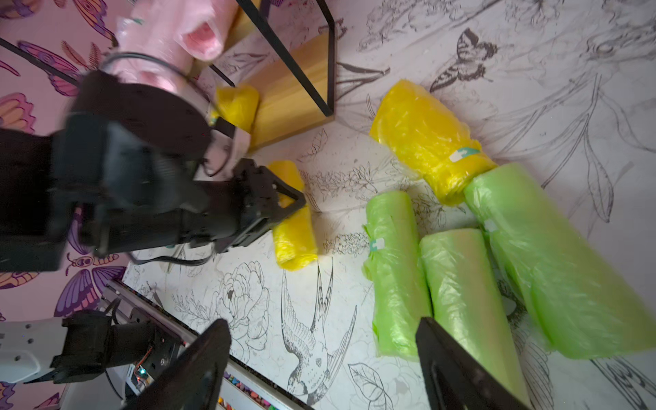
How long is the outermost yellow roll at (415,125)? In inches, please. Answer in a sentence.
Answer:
The longest measurement of the outermost yellow roll at (415,125) is around 5.1 inches.
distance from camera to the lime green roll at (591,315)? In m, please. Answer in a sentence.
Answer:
The camera sees the lime green roll at (591,315) at a depth of 0.149 meters.
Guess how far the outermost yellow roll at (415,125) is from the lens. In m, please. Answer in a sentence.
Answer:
The camera is separated from the outermost yellow roll at (415,125) by 0.240 meters.
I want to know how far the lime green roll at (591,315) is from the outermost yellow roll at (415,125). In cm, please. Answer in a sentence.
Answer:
The lime green roll at (591,315) and the outermost yellow roll at (415,125) are 18.5 centimeters apart.
